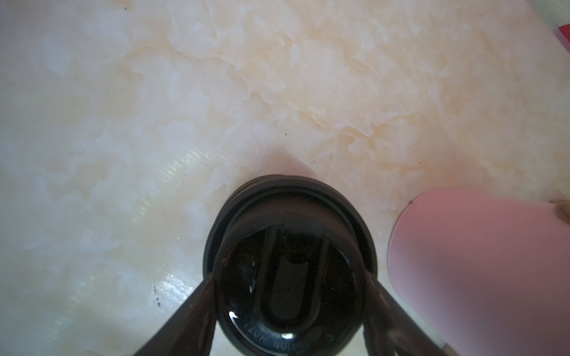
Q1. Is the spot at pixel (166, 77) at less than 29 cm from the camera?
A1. Yes.

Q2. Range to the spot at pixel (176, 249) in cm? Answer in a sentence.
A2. Along the camera's viewing axis, the spot at pixel (176, 249) is 14.0 cm out.

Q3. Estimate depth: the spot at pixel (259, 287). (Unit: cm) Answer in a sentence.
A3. The distance between the lens and the spot at pixel (259, 287) is 8.7 cm.

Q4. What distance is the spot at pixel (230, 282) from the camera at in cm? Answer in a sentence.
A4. Judging by eye, the spot at pixel (230, 282) is 8.9 cm from the camera.

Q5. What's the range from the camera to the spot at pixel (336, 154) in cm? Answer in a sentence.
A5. In this image, the depth of the spot at pixel (336, 154) is roughly 15.6 cm.

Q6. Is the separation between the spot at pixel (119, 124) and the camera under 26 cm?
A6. Yes.

